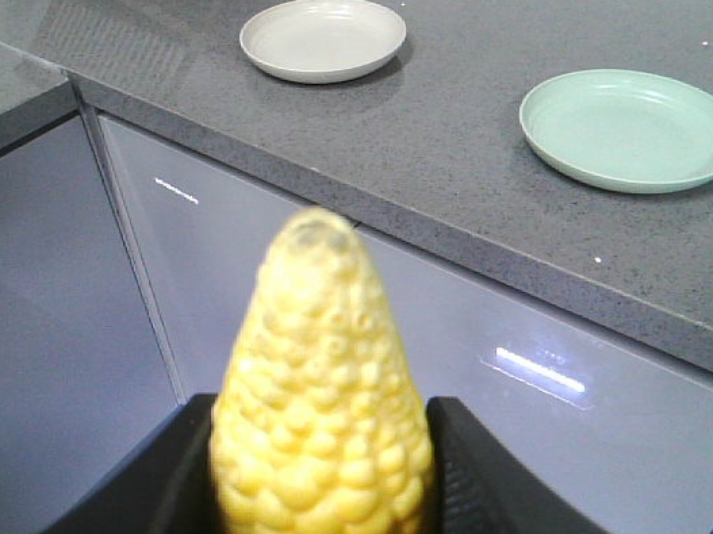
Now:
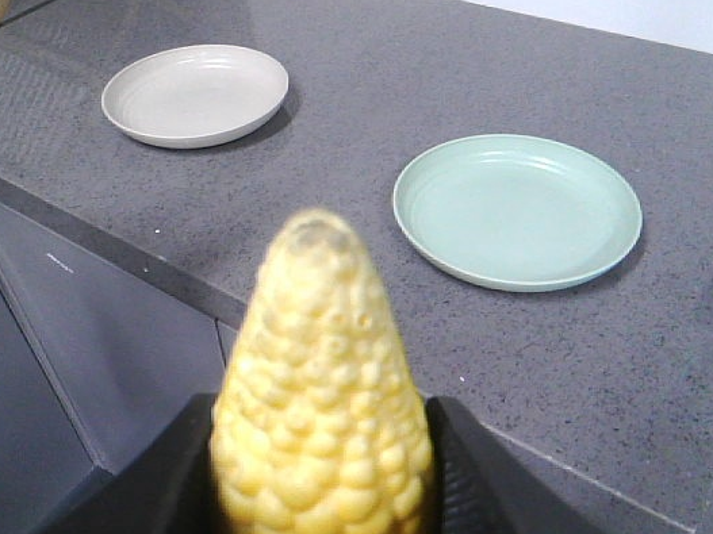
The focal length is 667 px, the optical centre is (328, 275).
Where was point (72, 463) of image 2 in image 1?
[160, 398]
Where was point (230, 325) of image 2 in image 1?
[372, 227]
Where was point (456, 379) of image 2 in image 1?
[592, 259]
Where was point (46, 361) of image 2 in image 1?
[151, 296]
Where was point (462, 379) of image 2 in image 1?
[597, 259]
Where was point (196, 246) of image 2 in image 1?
[343, 160]
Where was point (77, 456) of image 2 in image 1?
[165, 392]
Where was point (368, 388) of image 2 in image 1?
moved
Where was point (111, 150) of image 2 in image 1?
[250, 85]
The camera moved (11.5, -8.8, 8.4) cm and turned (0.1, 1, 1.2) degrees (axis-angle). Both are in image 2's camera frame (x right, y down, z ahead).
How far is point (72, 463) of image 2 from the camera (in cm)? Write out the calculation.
Same point in image 1: (160, 398)
Lens distortion: small
Corrected for the turn = (160, 398) rotated by (-0.1, -1, -1.2) degrees = (150, 403)
Shift in x = 150 - 72 = 78 px
Pixels from centre = 150 - 328 = -178 px
Depth = (focal length · move right - pixels from centre · move ahead) / shift = (667 · 11.5 - (-178) · 8.4) / 78 = (7670.5 - (-1495.2)) / 78 = 9165.7 / 78 = 117.5 cm
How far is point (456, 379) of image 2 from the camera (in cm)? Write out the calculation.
Same point in image 1: (592, 259)
Lens distortion: small
Corrected for the turn = (592, 259) rotated by (-0.1, -1, -1.2) degrees = (578, 255)
Shift in y = 255 - 379 = -124 px
Pixels from centre = 255 - 275 = -20 px
Depth = (focal length · move down - pixels from centre · move ahead) / shift = (667 · (-8.8) - (-20) · 8.4) / (-124) = (-5869.6 - (-168)) / (-124) = -5701.6 / (-124) = 46.0 cm
